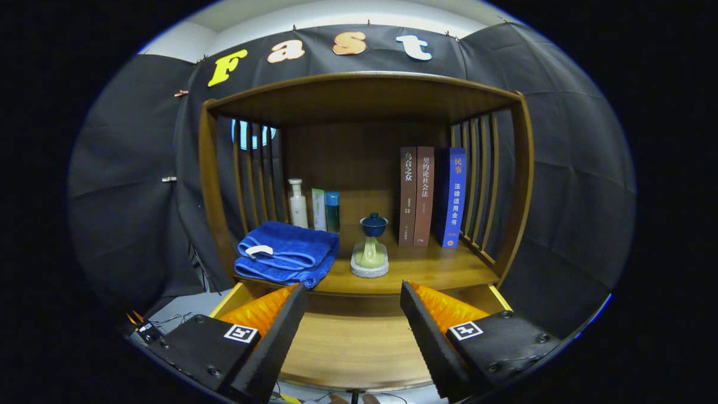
**Question:** Give the depth of the point at (408, 215) relative to the camera. (Unit: cm) No need to be exact.
**Answer:** 45 centimeters

**Question:** What's the camera's distance to the point at (252, 233), in cm? No need to be exact.
**Answer:** 35 centimeters

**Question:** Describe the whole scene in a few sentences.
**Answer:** A wooden shelf unit stands in front of black cloth, with colorful letters fixed along the top of the cloth. On the shelf are folded blue fabric, a few bottles or containers, a small dark blue lidded cup on a pale stand, and three thick books. Two black gripper jaws with orange inner pads reach in from the bottom of the view.

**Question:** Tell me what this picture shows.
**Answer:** It shows a wide-angle view of a gripper in front of a wooden shelf that holds books, bottles, blue cloth and a small lidded cup.

**Question:** What's the z-distance of the spot at pixel (439, 271) from the camera, in cm? No need to be exact.
**Answer:** 34 centimeters

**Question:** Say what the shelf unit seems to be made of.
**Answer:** It seems to be made of brown wood.

